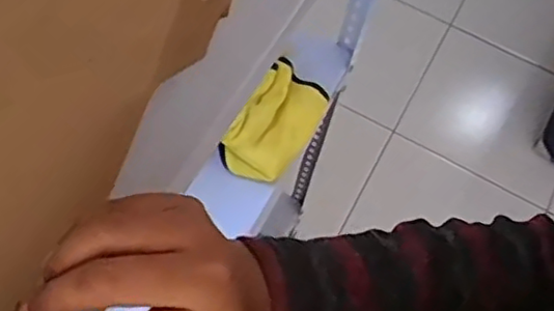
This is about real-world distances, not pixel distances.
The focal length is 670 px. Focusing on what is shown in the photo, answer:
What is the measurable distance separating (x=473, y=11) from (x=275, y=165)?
4.366ft

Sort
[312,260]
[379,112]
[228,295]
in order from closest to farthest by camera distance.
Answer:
[228,295], [312,260], [379,112]

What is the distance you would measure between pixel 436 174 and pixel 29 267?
1.371 meters

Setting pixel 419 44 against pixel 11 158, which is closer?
pixel 11 158

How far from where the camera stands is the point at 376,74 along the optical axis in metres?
2.094

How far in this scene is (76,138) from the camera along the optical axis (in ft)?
1.333

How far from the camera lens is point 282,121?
2.810ft

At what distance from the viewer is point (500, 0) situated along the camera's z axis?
1.964m

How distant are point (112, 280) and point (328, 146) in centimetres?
143.6

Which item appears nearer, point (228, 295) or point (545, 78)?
point (228, 295)

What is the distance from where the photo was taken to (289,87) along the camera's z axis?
0.856 meters

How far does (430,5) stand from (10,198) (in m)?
1.757

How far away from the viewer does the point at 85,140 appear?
409 millimetres

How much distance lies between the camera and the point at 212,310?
0.839 feet

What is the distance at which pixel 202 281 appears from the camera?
0.257m

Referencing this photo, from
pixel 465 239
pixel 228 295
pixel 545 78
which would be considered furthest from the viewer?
pixel 545 78

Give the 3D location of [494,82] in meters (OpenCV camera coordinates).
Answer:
(0.616, -0.209, 1.987)

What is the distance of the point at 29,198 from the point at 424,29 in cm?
165.8

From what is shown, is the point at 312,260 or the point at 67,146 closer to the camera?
the point at 312,260

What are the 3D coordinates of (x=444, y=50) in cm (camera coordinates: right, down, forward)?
(47.4, -30.0, 196.7)

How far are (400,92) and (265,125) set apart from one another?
1390 millimetres

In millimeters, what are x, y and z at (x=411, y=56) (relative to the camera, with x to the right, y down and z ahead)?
(391, -291, 2018)

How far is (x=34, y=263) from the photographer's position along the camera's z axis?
1.333ft
